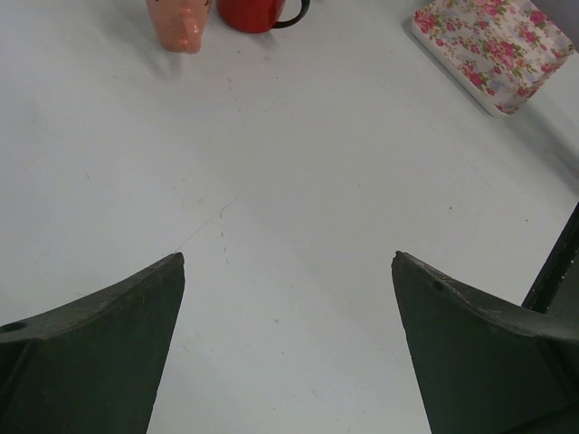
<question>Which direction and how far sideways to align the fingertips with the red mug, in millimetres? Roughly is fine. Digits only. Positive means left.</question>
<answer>52</answer>
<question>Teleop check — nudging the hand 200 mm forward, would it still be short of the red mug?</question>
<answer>yes</answer>
